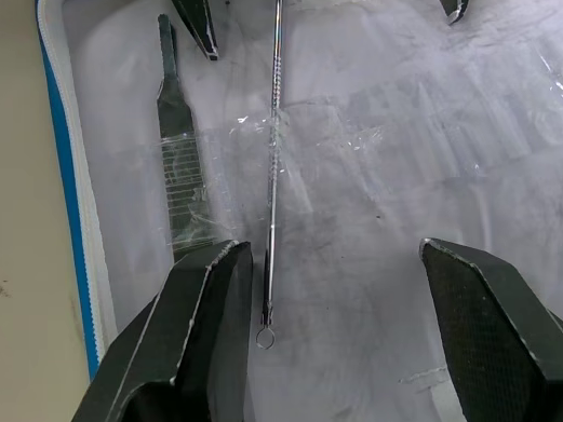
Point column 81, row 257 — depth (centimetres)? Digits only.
10.9

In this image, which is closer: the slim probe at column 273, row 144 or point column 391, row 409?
point column 391, row 409

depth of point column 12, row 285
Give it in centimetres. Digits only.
10.9

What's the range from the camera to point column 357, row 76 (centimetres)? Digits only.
12.3

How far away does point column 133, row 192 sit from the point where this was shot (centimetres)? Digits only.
11.2

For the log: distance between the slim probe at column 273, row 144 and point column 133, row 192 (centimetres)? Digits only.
3.9

